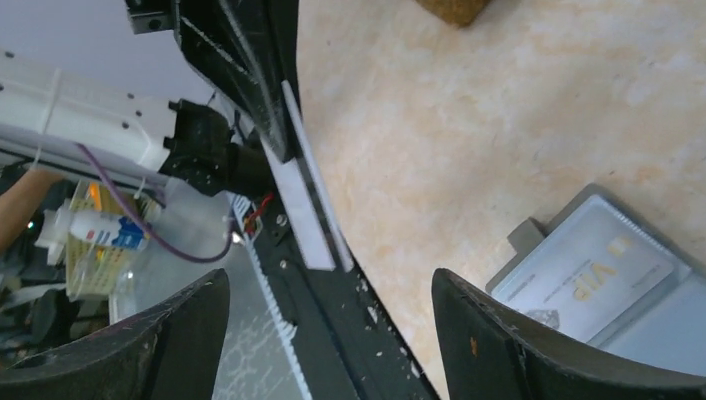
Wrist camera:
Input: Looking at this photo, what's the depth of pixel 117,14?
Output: 0.653 m
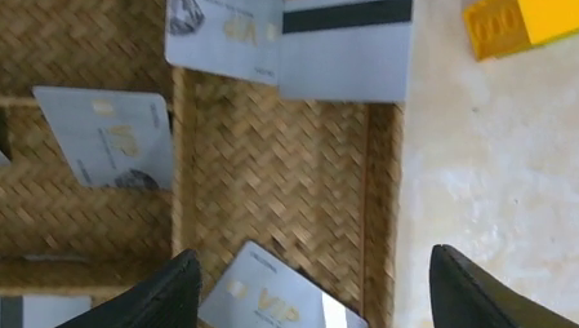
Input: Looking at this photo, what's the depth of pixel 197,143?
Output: 0.312 m
